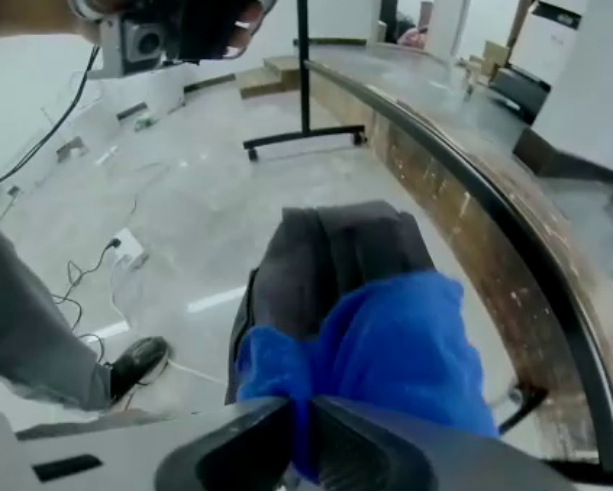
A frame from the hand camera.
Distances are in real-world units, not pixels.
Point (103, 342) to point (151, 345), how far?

approximately 234 mm

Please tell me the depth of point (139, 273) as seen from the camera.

approximately 637 mm

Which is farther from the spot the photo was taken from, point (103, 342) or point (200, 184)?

point (200, 184)

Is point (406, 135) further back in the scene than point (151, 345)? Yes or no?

yes

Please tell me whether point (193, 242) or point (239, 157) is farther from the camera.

point (239, 157)

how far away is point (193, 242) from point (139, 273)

approximately 218 mm

